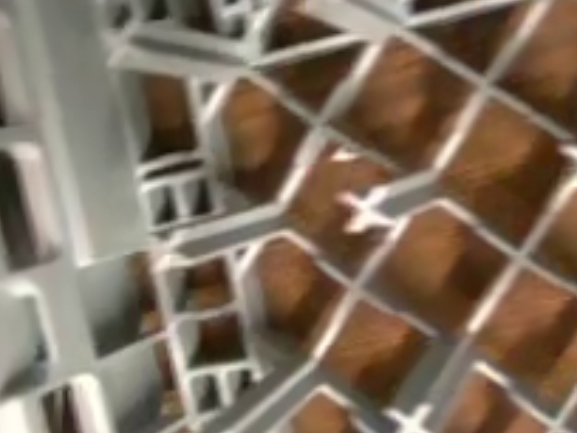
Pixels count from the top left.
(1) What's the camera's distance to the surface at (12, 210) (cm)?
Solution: ~28.0 cm
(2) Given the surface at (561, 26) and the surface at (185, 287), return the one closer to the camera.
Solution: the surface at (561, 26)
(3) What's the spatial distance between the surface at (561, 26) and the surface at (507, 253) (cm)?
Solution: ~7.5 cm
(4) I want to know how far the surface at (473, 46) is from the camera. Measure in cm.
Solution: ~29.4 cm
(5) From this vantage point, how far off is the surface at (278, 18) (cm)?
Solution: ~31.1 cm
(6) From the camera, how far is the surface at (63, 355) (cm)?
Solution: ~27.2 cm
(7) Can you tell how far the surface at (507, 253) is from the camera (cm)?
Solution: ~29.6 cm
